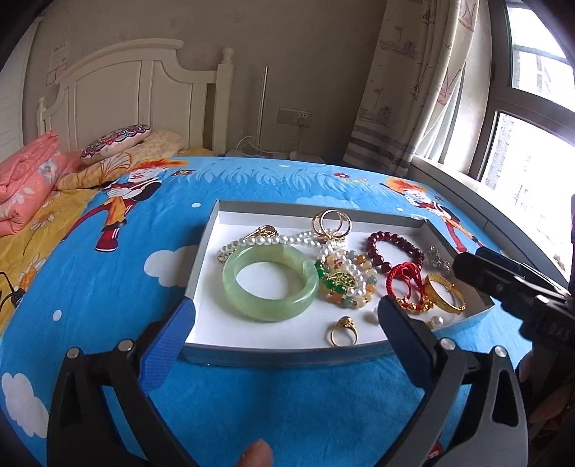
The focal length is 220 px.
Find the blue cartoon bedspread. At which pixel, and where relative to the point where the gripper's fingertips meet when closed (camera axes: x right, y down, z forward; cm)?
(288, 402), offset (0.1, 6.9, -2.1)

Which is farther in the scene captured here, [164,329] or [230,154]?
[230,154]

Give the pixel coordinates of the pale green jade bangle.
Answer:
(270, 284)

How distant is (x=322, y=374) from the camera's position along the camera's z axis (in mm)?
128

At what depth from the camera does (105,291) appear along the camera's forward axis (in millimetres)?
146

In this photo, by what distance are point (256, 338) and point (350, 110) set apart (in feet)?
4.08

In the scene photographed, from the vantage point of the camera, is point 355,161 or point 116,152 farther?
point 355,161

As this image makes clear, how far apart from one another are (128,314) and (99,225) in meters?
0.17

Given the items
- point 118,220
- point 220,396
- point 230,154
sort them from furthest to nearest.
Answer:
point 230,154 > point 118,220 > point 220,396

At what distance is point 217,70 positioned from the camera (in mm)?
816

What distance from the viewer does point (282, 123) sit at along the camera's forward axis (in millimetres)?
1060

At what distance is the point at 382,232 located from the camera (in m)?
0.27

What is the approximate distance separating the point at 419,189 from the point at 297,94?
819 mm

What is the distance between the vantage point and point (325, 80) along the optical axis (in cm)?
94.0

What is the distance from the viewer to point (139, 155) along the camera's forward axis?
2.287ft

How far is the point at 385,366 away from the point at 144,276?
0.716ft

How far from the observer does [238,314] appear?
0.16 meters

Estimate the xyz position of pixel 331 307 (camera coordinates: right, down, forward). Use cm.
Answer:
(3.7, 5.9, 17.5)

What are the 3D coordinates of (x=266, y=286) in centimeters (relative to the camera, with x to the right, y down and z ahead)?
(-1.7, 4.2, 18.5)
